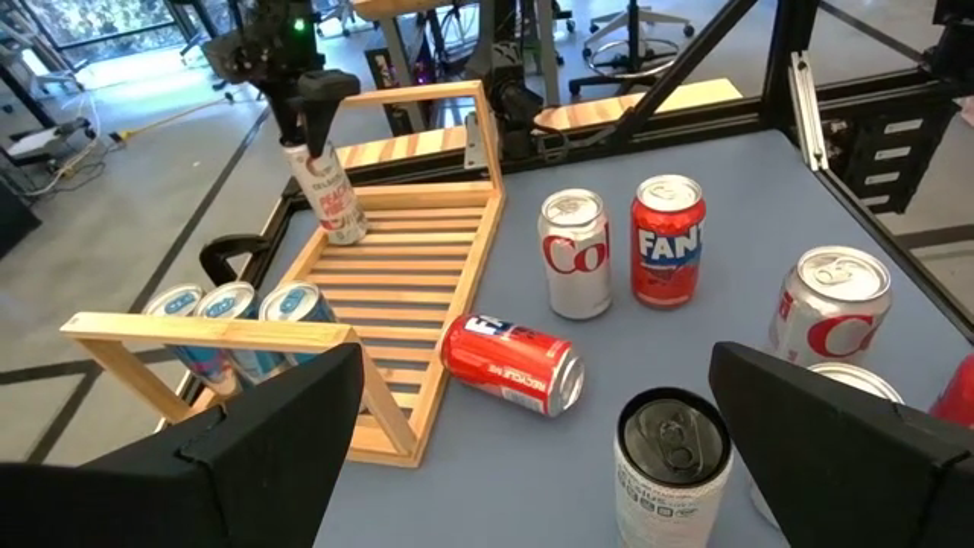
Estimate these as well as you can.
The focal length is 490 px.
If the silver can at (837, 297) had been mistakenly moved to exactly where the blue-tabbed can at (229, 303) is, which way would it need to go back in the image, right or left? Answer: right
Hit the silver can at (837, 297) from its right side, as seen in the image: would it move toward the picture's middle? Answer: yes
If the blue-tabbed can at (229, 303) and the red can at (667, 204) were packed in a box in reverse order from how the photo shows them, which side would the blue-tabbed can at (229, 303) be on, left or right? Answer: right
